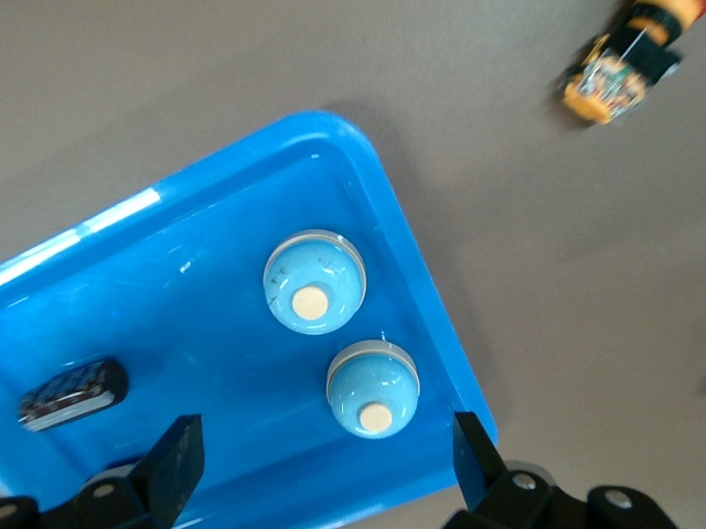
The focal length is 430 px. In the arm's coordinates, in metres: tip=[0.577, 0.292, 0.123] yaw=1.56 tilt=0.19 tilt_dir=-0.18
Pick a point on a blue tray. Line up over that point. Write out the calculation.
Blue tray: at (150, 285)
Going straight down, the gripper lands at: (340, 321)
Error right in the image ≈ -0.126 m
Error up in the image ≈ 0.012 m
Image right, in the arm's axes = (cos(yaw), sin(yaw)) = (cos(1.56), sin(1.56)) = (0.011, 1.000)
Image up, in the arm's axes = (-sin(yaw), cos(yaw)) = (-1.000, 0.011)
Move = error right × image right + error up × image up = -0.126 × (0.011, 1.000) + 0.012 × (-1.000, 0.011) = (-0.013, -0.126) m
New position = tip + move = (0.577, 0.292) + (-0.013, -0.126) = (0.564, 0.166) m
Length of the move = √((-0.013)² + (-0.126)²) = 0.127 m
Lined up before moving (within 0.02 m)? 0.127 ≥ 0.02, so no
